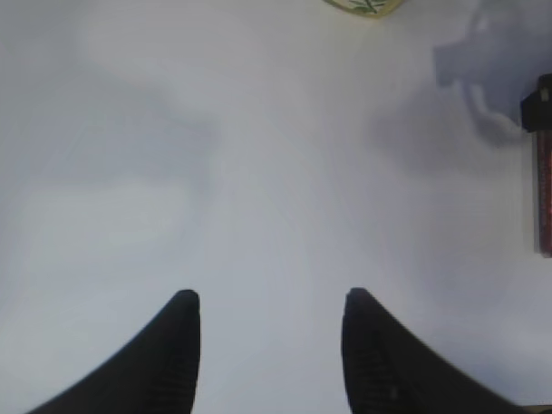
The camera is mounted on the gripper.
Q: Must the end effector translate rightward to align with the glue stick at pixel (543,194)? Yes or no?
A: yes
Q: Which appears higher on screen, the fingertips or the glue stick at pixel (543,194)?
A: In the photo, the glue stick at pixel (543,194) appears higher than the fingertips.
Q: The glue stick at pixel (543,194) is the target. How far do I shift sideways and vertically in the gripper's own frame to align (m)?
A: Shift 0.197 m right and 0.037 m down.
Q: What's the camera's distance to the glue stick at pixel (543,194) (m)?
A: Estimated at 0.322 m.
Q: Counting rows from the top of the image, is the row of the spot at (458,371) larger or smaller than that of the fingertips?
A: The row number is larger for the spot at (458,371).
